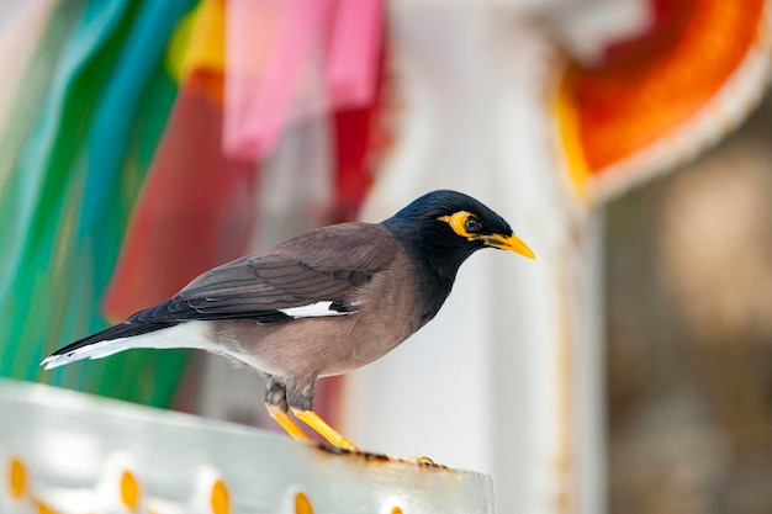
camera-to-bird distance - 0.65 meters.
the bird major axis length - 0.22 meters.
